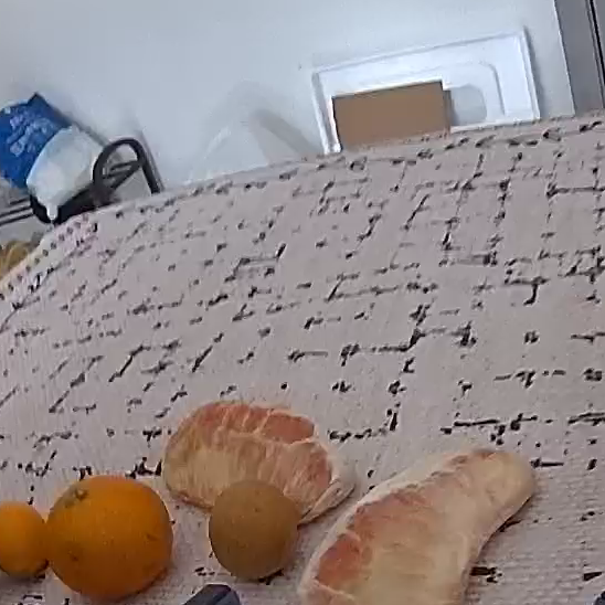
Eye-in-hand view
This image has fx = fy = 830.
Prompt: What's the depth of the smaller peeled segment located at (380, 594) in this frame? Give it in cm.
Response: 18.9 cm

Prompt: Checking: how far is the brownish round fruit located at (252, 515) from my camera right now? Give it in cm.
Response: 21.9 cm

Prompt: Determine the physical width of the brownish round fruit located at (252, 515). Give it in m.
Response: 0.024 m

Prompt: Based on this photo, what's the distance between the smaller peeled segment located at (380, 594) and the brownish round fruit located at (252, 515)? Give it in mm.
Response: 49 mm

